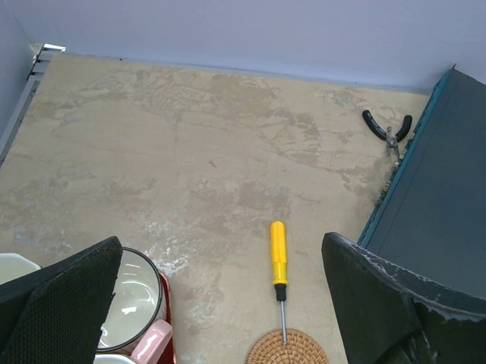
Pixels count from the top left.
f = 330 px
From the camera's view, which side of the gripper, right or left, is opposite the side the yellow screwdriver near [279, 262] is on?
left
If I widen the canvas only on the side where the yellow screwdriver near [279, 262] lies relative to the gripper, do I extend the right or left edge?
right
